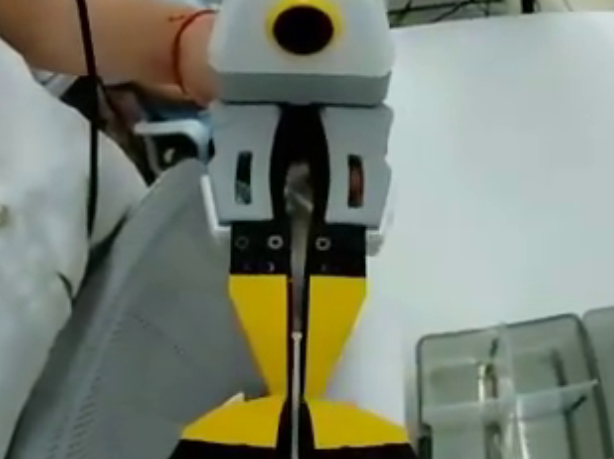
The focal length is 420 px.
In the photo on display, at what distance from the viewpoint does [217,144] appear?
0.553 feet

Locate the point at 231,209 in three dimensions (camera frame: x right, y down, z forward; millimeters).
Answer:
(-28, -7, 156)

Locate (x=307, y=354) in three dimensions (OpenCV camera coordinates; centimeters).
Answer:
(0.0, 4.3, 13.9)

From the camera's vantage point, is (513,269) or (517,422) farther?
(513,269)

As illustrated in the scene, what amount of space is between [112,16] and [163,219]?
0.152 metres

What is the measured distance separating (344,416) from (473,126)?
440 mm

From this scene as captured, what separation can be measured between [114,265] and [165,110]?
0.989 metres

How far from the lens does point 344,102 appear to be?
0.575 ft

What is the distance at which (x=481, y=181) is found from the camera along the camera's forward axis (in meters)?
0.399

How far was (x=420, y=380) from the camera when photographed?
0.240 m

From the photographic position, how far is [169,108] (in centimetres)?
111.2

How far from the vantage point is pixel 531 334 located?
0.247 m

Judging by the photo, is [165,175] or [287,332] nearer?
[287,332]

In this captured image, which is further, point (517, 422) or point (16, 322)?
point (517, 422)

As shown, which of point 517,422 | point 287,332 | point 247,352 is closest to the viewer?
point 287,332

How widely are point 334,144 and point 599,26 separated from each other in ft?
2.383

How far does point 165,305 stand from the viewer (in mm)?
270

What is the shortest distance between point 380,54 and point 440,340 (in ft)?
0.604

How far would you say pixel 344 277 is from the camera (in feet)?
0.490

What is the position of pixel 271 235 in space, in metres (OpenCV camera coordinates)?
(-0.013, 0.002, 0.154)

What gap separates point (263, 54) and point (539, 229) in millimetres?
303

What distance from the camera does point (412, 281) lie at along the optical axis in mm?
346

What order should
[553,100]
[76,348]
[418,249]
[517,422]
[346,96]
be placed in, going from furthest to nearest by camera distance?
[553,100], [418,249], [517,422], [76,348], [346,96]
